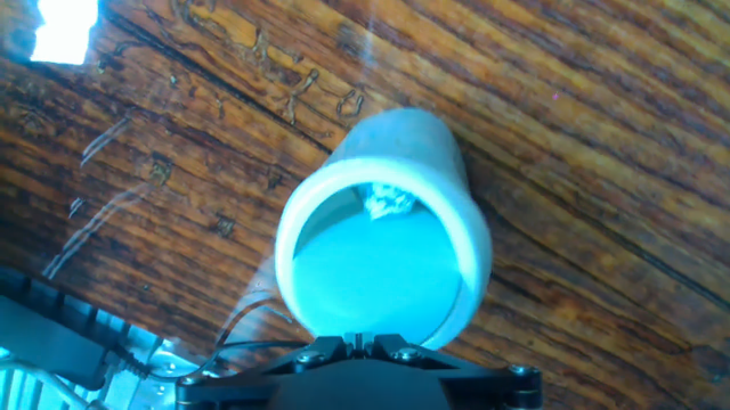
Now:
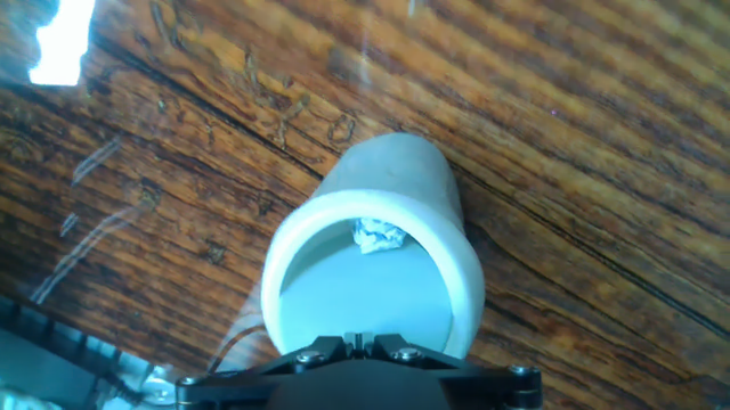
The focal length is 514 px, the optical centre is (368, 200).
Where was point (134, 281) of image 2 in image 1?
[143, 255]
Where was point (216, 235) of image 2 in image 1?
[225, 208]
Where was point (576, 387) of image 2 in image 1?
[577, 358]
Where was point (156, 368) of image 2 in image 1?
[165, 341]
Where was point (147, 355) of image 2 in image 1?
[156, 329]
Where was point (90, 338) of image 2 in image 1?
[100, 311]
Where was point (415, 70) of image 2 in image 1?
[424, 44]
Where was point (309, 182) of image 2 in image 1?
[317, 157]
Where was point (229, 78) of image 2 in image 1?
[240, 53]
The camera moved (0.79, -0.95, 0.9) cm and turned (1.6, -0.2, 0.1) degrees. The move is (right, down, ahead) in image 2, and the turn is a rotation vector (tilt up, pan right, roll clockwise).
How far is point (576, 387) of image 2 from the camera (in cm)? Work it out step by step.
In image 1: (577, 358)
Lens distortion: small
Without the rotation = (577, 358) rotated by (-1.6, 0.2, -0.1) degrees = (581, 374)
Shift in y = 374 - 387 = -13 px
Pixels from centre = 374 - 200 = 174 px
Depth = (focal length × move down - pixels from centre × move ahead) / shift = (514 × (-0.95) - 174 × 0.9) / (-13) = (-488.3 - 156.6) / (-13) = -644.9 / (-13) = 49.6 cm
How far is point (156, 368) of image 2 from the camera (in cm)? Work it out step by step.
In image 1: (165, 341)
Lens distortion: small
Without the rotation = (165, 341) rotated by (-1.6, 0.2, -0.1) degrees = (166, 357)
Shift in y = 357 - 368 = -11 px
Pixels from centre = 357 - 200 = 157 px
Depth = (focal length × move down - pixels from centre × move ahead) / shift = (514 × (-0.95) - 157 × 0.9) / (-11) = (-488.3 - 141.3) / (-11) = -629.6 / (-11) = 57.2 cm
